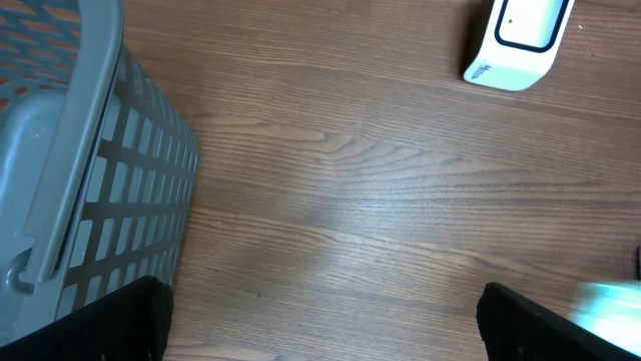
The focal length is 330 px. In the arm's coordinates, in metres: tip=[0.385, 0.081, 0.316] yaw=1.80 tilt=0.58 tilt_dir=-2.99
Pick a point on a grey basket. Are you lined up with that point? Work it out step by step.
Grey basket: pixel (118, 225)
Spot straight below the gripper: (309, 237)
Error right in the image: about -0.127 m
Error up in the image: about 0.017 m
Image right, in the arm's axes = (cos(yaw), sin(yaw)) = (cos(1.80), sin(1.80)) = (-0.227, 0.974)
Image up, in the arm's axes = (-sin(yaw), cos(yaw)) = (-0.974, -0.227)
Move = error right * image right + error up * image up = -0.127 * (-0.227, 0.974) + 0.017 * (-0.974, -0.227) = (0.012, -0.128) m
New position = tip + move = (0.385, 0.081) + (0.012, -0.128) = (0.397, -0.047) m
Length of the move = sqrt(0.012^2 + (-0.128)^2) = 0.129 m
Lined up (within 0.02 m)? 0.129 >= 0.02, so no
